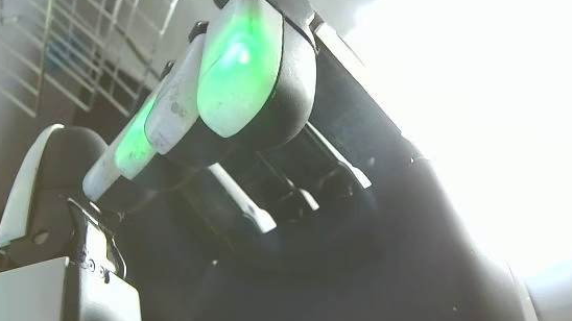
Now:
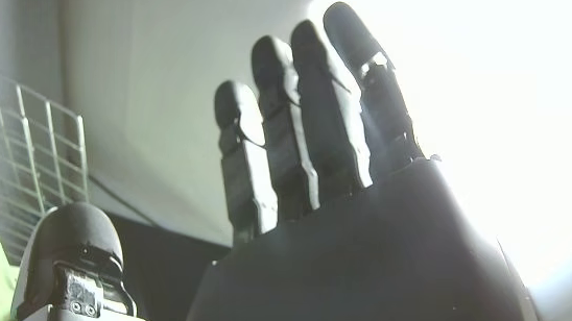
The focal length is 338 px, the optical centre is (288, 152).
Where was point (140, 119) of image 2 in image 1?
out of view
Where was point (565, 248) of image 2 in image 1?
[557, 243]
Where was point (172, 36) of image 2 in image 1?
out of view
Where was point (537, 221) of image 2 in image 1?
[548, 209]
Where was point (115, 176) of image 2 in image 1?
[145, 27]
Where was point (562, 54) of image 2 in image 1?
out of view
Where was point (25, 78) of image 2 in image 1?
out of view
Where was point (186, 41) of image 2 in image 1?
out of view
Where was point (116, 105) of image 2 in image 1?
out of view
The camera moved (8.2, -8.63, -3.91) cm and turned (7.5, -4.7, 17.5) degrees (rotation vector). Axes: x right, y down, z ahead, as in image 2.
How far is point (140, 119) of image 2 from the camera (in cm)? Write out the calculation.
In image 1: out of view, so can't triangulate
Estimated depth ≈ 46.3 cm
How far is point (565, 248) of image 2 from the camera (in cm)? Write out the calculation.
In image 1: (557, 243)
Lens distortion: small
Without the rotation = (557, 243) rotated by (-7.5, 4.7, -17.5) degrees = (639, 200)
Disparity in x = 639 - 565 = 74 px
Pixels from centre = 639 - 288 = 351 px
Depth = (focal length · move right - pixels from centre · move ahead) / disparity = (338 · 8.2 - 351 · (-3.91)) / 74 = (2771.6 - (-1372.41)) / 74 = 4144.01 / 74 = 56.0 cm
